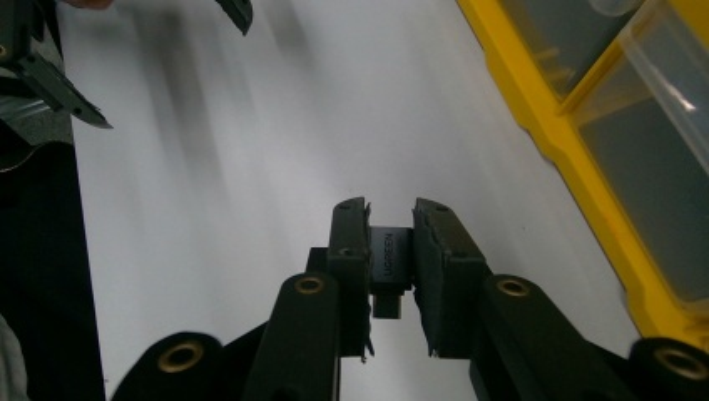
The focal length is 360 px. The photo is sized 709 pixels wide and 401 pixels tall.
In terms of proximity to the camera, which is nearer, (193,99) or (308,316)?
(308,316)

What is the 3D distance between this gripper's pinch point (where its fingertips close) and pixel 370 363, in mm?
120

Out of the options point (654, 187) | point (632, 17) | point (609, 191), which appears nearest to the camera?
point (632, 17)

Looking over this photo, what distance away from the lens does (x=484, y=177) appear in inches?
8.82

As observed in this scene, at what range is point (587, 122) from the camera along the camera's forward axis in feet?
0.62

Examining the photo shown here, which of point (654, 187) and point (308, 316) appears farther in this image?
point (654, 187)

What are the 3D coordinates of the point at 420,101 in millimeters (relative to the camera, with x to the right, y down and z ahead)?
(45, -67, 244)

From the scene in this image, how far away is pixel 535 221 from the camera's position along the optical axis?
0.21 meters

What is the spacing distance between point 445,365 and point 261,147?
0.17 metres

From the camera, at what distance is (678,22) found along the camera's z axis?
123 millimetres

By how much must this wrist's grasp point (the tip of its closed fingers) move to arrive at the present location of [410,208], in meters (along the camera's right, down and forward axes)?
(0.026, -0.002, 0.110)

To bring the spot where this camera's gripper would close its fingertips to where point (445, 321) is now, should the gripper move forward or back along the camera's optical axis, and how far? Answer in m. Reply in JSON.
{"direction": "back", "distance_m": 0.039}

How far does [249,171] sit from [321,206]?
0.180 ft

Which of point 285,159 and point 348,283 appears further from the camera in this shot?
point 285,159

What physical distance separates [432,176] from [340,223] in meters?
0.15

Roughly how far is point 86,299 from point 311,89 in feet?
0.77

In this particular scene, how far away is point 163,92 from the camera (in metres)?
0.27

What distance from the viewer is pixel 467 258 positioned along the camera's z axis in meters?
0.07

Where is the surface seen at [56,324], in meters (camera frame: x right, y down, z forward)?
(-0.223, 0.094, 0.270)

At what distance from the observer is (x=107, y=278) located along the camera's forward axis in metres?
0.23

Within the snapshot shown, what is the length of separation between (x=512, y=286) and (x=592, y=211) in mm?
160

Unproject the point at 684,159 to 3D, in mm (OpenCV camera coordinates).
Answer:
(134, -16, 146)

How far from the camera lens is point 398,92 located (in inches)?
9.75

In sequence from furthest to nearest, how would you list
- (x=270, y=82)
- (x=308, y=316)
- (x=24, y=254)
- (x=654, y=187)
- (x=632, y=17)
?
(x=24, y=254), (x=270, y=82), (x=654, y=187), (x=632, y=17), (x=308, y=316)

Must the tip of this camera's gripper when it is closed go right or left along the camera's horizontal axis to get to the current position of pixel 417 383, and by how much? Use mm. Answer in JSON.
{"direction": "right", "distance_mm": 25}

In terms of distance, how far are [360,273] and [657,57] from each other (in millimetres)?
139

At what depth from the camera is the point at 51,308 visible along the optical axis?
27.3cm
